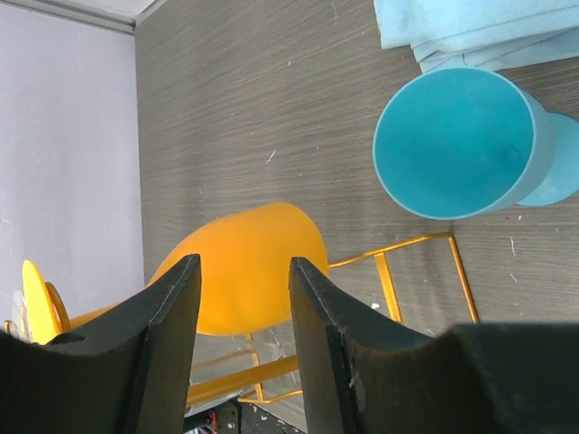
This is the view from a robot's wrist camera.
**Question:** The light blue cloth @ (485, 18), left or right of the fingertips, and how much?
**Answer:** The lateral move that lines the hand up with the light blue cloth @ (485, 18) is 17.9 centimeters right.

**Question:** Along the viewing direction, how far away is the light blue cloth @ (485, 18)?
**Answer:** The range from the camera to the light blue cloth @ (485, 18) is 29.5 centimeters.

